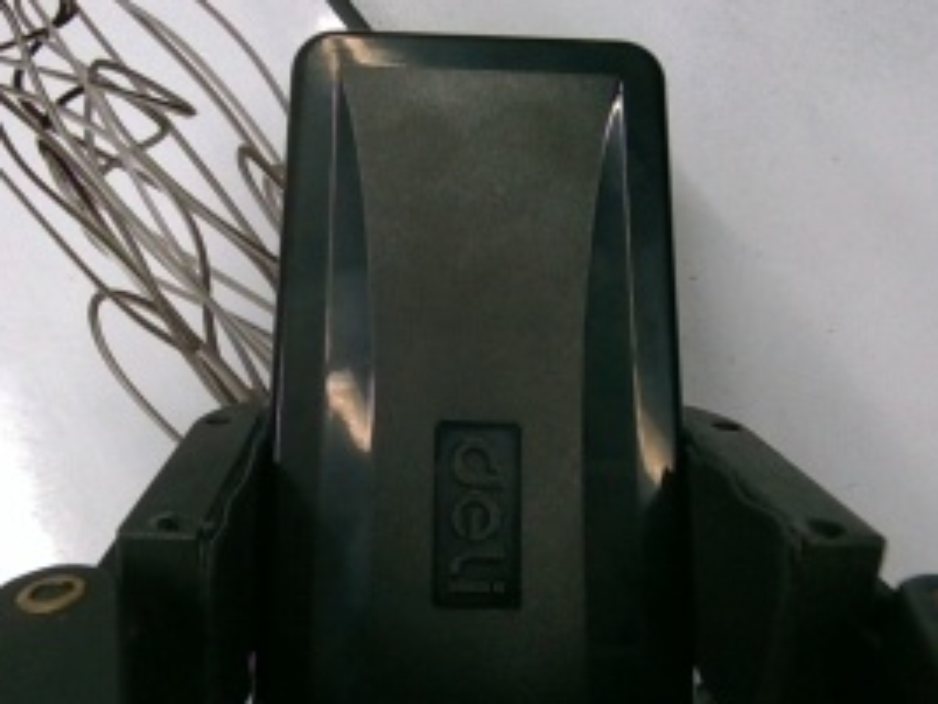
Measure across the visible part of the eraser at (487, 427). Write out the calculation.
True size ~ 4.2 cm
Edges: (278, 427), (677, 427)
Apparent size = 677 - 278 = 399 px
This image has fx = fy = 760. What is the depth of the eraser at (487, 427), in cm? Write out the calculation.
Depth = focal length * true size / apparent size = 760 * 4.2 / 399 = 8.0 cm
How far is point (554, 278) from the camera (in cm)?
8.2
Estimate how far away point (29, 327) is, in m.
0.122
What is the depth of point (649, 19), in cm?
13.8
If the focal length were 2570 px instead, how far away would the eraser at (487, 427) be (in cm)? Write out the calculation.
Depth = focal length * true size / apparent size = 2570 * 4.2 / 399 = 27.1 cm
